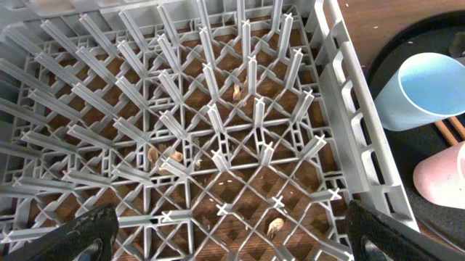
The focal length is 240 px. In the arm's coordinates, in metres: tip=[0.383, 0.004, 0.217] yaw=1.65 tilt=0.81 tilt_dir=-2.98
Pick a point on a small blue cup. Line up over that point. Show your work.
Small blue cup: pixel (420, 98)
Going straight down, the gripper lands at: (247, 216)
Error right in the image ≈ 0.225 m
Error up in the image ≈ 0.142 m
Image right, in the arm's axes = (cos(yaw), sin(yaw)) = (cos(1.65), sin(1.65)) = (-0.079, 0.997)
Image up, in the arm's axes = (-sin(yaw), cos(yaw)) = (-0.997, -0.079)
Move = error right × image right + error up × image up = 0.225 × (-0.079, 0.997) + 0.142 × (-0.997, -0.079) = (-0.159, 0.213) m
New position = tip + move = (0.383, 0.004) + (-0.159, 0.213) = (0.224, 0.217) m
Distance to move = √((-0.159)² + 0.213²) = 0.266 m
Lined up before the move (within 0.02 m)? 0.266 ≥ 0.02, so no
